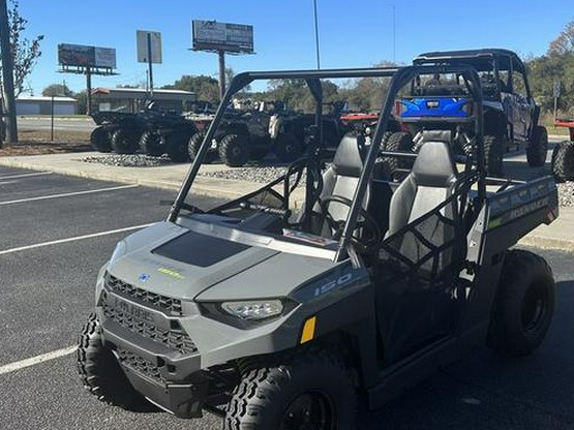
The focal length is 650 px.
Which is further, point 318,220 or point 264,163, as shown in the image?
point 264,163

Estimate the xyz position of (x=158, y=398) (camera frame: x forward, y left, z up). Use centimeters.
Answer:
(299, 56, -81)

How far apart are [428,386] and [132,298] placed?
1.82m

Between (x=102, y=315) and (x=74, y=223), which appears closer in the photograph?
(x=102, y=315)

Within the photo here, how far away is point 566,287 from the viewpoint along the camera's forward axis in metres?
5.57

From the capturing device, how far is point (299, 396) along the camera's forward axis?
275cm

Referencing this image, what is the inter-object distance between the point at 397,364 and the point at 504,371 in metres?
1.09

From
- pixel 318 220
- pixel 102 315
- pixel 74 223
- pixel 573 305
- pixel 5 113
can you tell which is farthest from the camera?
pixel 5 113

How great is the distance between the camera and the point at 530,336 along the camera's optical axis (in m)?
4.09

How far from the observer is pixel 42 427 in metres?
3.55

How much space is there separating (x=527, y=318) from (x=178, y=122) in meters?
14.0

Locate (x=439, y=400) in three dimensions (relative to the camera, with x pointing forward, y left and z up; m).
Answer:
(3.63, -0.86, -1.05)

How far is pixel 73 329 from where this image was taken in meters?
5.01

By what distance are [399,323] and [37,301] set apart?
3.56 meters

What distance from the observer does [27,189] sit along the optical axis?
516 inches

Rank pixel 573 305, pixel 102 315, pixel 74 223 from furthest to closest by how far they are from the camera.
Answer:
pixel 74 223 > pixel 573 305 > pixel 102 315

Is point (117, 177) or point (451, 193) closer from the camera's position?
point (451, 193)

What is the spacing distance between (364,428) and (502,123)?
28.9 feet

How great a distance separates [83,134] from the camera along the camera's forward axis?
30.4 meters

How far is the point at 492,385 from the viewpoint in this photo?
3.79m

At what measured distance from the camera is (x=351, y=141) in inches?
166

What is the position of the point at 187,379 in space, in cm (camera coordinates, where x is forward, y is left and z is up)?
(284, 42, -70)

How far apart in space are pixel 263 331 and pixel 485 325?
1.77 metres
